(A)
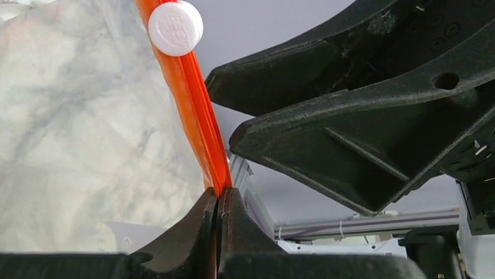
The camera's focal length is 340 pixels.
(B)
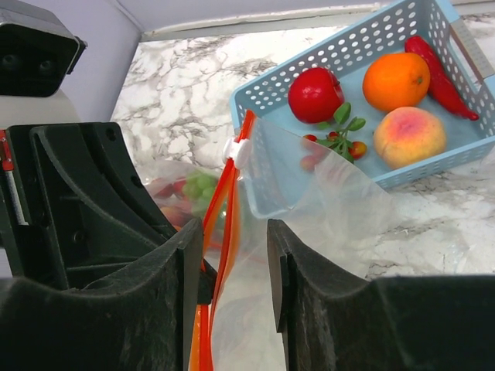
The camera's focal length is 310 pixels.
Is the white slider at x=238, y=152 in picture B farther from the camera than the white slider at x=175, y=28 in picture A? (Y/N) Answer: Y
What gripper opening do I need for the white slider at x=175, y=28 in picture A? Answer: 16 mm
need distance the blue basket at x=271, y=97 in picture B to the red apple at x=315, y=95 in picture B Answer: 96 mm
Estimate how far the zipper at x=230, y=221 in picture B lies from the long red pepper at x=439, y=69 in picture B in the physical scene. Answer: 377 mm
